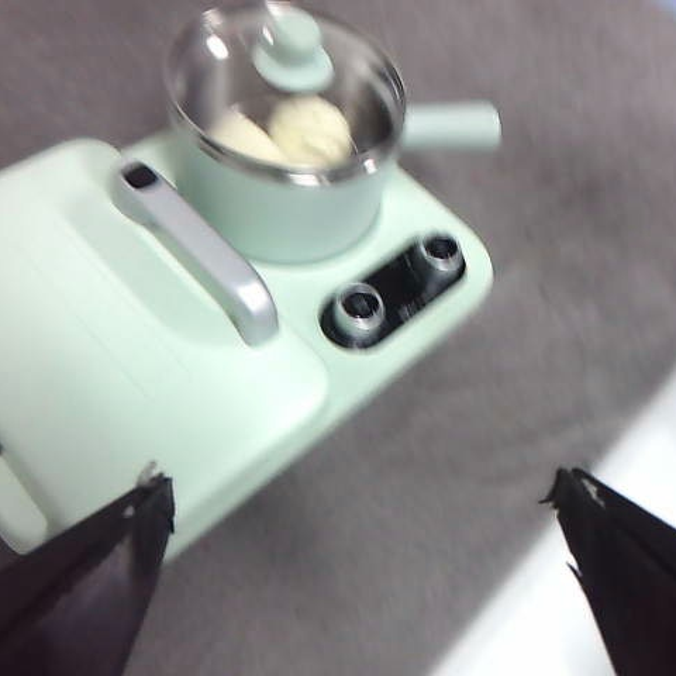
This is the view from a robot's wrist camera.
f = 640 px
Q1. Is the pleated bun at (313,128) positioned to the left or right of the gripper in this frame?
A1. Left.

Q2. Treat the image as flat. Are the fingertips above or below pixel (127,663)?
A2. Above.

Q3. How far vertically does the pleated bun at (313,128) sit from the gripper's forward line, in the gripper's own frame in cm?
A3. 5.2cm up.

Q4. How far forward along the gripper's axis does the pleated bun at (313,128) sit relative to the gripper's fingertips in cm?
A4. 34.8cm.

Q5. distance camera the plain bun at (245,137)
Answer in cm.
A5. 41.3cm.

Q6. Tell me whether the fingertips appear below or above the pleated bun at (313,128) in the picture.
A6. Below.

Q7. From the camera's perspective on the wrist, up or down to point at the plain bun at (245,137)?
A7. Up.

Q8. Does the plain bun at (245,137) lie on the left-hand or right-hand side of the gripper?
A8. Left.

